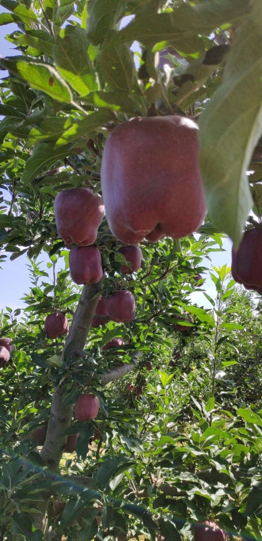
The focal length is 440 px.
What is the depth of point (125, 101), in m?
0.490
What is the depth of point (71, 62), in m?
0.466
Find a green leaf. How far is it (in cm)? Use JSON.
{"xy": [75, 60], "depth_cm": 46.5}
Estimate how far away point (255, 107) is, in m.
0.326
